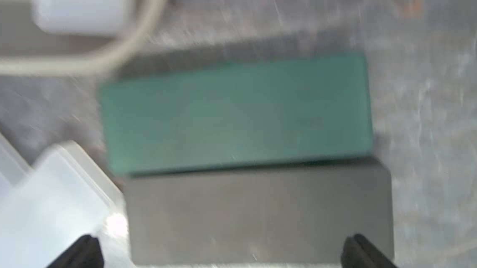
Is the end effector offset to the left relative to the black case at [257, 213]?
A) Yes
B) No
A

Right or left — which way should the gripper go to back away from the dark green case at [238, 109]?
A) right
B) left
B

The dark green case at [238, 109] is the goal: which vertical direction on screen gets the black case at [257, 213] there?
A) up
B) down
A

